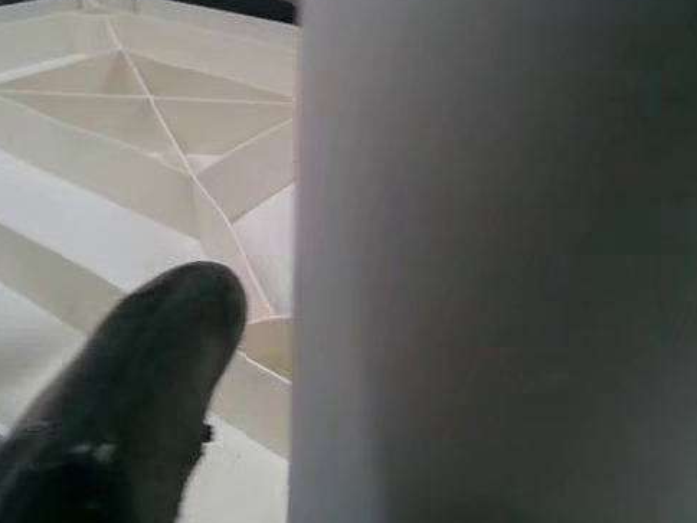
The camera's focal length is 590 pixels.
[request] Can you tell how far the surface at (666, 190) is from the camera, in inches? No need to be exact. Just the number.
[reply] 2
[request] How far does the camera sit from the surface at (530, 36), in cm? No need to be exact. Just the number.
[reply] 5
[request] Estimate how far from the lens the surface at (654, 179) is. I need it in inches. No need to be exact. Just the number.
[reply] 2
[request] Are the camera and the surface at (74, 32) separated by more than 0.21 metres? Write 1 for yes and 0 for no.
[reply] 1
